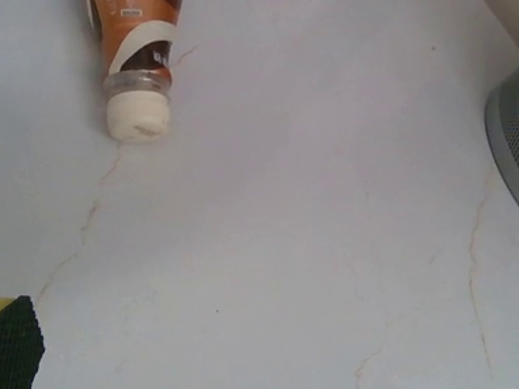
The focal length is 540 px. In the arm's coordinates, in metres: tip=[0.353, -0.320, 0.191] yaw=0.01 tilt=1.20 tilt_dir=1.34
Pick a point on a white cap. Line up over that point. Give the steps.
White cap: pixel (136, 112)
Where the gripper would land: below the picture
Offset right in the picture ≈ -0.014 m
Offset up in the picture ≈ 0.146 m
Picture right, in the arm's axes = (cos(yaw), sin(yaw)) = (cos(0.01), sin(0.01)) = (1.000, 0.010)
Picture up, in the arm's axes = (-sin(yaw), cos(yaw)) = (-0.010, 1.000)
Move = offset right × picture right + offset up × picture up = -0.014 × (1.000, 0.010) + 0.146 × (-0.010, 1.000) = (-0.015, 0.146) m
Target = tip + move = (0.353, -0.320) + (-0.015, 0.146) = (0.338, -0.174) m
Distance to move = √((-0.015)² + 0.146²) = 0.147 m
Lined up already (within 0.02 m)? 0.147 ≥ 0.02, so no
